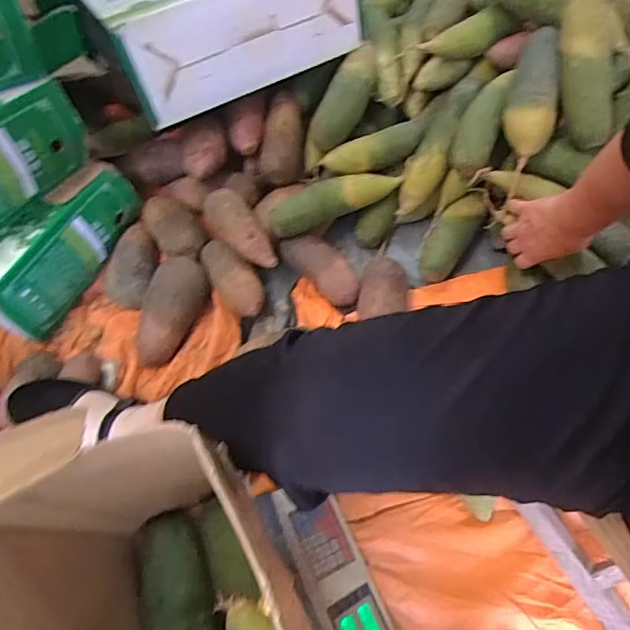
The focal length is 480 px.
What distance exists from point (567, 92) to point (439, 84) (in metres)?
0.22

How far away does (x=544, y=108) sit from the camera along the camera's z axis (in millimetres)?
615

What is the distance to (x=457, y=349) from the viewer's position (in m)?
0.30

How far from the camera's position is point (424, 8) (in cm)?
82.5

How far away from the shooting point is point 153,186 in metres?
0.84

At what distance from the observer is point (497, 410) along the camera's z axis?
29.2 centimetres

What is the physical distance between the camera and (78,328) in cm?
73.9

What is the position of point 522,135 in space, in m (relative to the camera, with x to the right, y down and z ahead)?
(0.280, -0.242, 0.643)

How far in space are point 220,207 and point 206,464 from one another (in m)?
0.48

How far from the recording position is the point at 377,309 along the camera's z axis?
2.211 ft

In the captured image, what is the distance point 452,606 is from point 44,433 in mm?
492

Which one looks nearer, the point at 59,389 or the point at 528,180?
the point at 59,389

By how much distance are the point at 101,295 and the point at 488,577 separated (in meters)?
0.68

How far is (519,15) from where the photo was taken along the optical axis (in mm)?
697

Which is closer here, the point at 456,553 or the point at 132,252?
the point at 456,553

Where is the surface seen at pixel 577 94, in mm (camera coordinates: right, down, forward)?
(338, -284, 614)

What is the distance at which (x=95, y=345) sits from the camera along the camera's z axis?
725mm

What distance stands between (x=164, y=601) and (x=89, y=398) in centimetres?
25.9

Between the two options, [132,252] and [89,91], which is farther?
[89,91]

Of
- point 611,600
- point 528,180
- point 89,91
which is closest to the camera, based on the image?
point 611,600

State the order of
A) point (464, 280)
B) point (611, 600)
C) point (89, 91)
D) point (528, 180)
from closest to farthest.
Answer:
point (611, 600) → point (528, 180) → point (464, 280) → point (89, 91)

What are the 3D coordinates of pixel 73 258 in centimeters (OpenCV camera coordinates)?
(-35.7, -8.4, 70.5)

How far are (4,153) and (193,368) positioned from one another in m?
0.36
